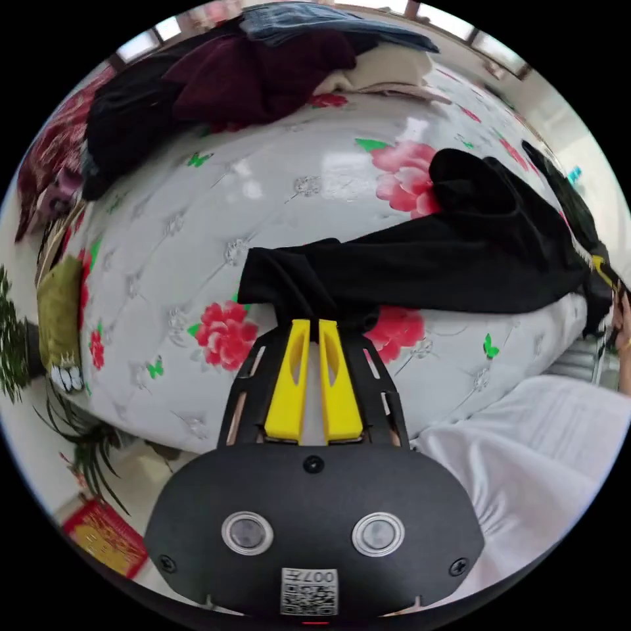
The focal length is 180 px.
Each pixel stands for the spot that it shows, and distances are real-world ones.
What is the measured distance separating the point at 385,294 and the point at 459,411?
0.19 m

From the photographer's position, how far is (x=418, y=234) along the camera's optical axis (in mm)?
191

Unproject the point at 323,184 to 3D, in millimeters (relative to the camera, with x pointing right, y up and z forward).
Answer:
(6, 169, 194)

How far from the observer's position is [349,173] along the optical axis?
0.635 feet

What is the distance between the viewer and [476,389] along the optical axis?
0.18 metres

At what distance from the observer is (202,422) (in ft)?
0.62

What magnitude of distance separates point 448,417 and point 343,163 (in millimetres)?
365

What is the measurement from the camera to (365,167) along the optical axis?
0.19 m

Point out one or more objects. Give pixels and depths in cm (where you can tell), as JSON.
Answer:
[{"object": "flowered bed", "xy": [263, 190], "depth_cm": 19.5}, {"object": "black long pants", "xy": [460, 263]}, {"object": "olive garment", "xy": [56, 315]}]

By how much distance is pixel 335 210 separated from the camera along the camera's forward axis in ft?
0.64

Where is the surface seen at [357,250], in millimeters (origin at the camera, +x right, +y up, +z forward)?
(41, 73, 182)

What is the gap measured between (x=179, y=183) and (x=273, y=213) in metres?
0.20

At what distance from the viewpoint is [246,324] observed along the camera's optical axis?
0.20 m

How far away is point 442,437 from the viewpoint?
0.582ft

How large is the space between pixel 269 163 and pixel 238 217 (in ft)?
0.30
